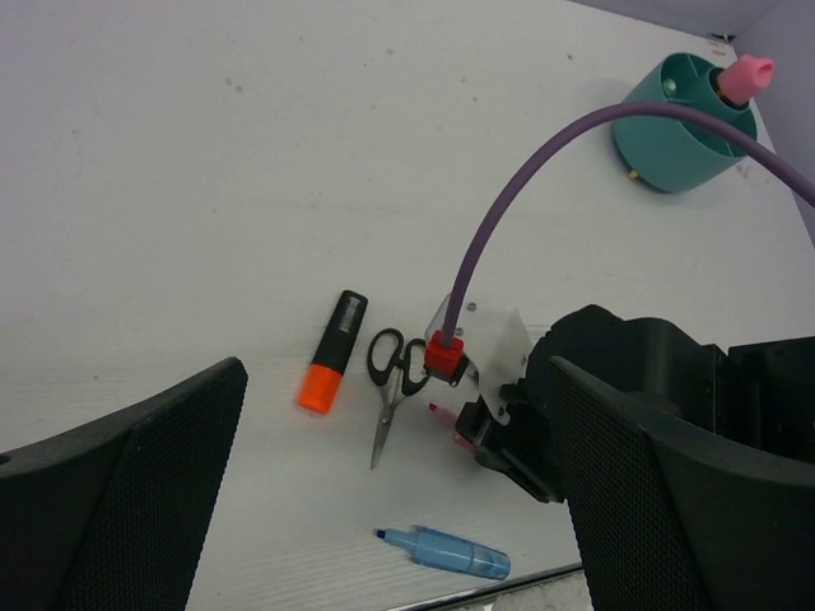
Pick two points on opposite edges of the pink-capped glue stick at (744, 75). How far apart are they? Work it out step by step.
Real size ~ 3.9 cm
Edge pixels: (734, 63), (757, 92)
Size in pixels = sqrt((757 - 734)**2 + (92 - 63)**2) = 37 px
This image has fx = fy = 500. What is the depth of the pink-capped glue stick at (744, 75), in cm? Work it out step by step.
Depth = focal length * real size / size in pixels = 500 * 3.9 / 37 = 52.7 cm
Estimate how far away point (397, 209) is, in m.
0.481
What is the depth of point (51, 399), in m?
0.332
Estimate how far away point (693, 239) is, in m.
0.625
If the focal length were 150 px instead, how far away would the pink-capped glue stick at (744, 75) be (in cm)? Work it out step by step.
Depth = focal length * real size / size in pixels = 150 * 3.9 / 37 = 15.8 cm
